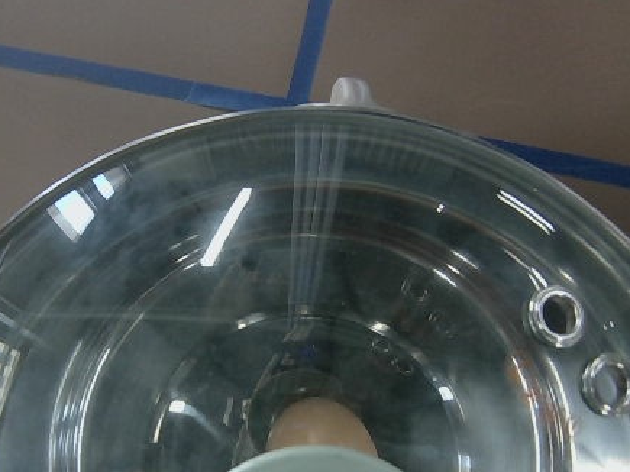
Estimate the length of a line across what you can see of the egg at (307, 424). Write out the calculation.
Actual size ≈ 3.7 cm
Edge pixels: (273, 423), (365, 427)
Size in pixels = √((365 - 273)² + (427 - 423)²) = 92 px
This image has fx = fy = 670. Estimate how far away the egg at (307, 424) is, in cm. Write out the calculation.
Depth = focal length × actual size / size in pixels = 670 × 3.7 / 92 = 26.9 cm
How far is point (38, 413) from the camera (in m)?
0.217
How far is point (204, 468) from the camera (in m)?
0.281
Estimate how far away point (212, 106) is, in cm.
31.4
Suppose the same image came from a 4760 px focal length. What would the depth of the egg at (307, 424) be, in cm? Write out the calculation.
Depth = focal length × actual size / size in pixels = 4760 × 3.7 / 92 = 191.4 cm
